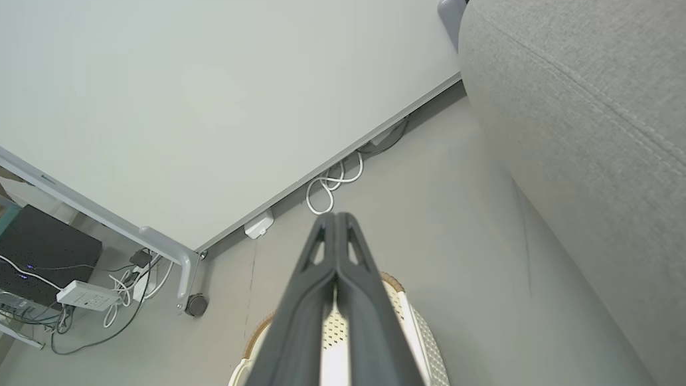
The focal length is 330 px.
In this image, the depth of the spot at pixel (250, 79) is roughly 26.9 inches.
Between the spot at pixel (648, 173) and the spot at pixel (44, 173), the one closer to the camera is the spot at pixel (648, 173).
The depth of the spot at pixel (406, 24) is 26.0 inches.
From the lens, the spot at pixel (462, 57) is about 16.3 inches away.
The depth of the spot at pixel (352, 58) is 27.1 inches.
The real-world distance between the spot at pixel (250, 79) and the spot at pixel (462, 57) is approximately 17.4 inches.
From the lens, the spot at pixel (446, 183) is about 26.7 inches away.
